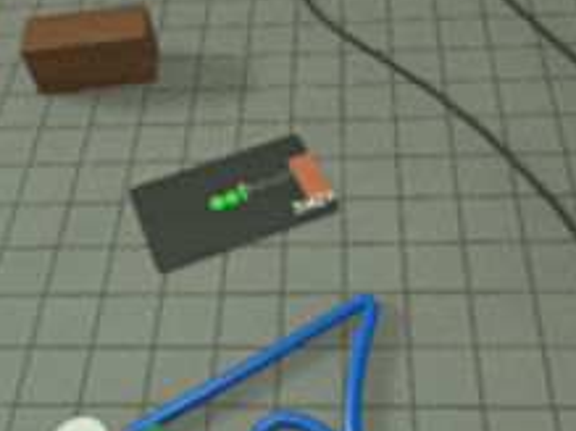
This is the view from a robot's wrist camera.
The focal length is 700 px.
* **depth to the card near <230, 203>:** 32.3 cm.
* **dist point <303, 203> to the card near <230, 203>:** 3.4 cm.
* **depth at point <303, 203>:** 32.0 cm.
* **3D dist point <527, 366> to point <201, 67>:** 23.0 cm.
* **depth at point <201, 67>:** 38.8 cm.
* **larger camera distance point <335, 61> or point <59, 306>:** Point <335, 61>.
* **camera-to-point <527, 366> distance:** 26.1 cm.
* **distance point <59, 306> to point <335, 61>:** 19.1 cm.
